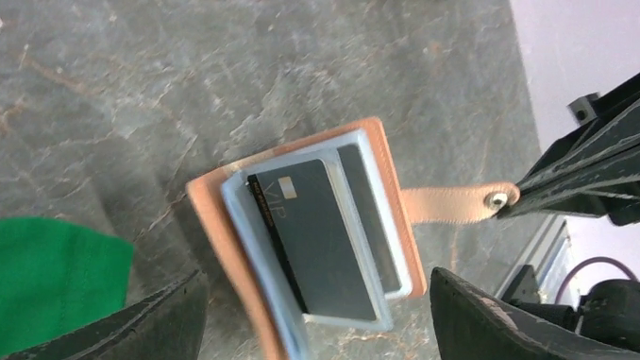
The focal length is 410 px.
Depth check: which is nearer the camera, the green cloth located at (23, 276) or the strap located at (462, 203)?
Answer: The green cloth.
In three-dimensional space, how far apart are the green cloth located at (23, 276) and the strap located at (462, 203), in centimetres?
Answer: Approx. 19 cm.
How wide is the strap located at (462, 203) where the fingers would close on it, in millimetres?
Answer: Approx. 19 mm.
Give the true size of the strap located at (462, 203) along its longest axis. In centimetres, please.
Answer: Approx. 6 cm.
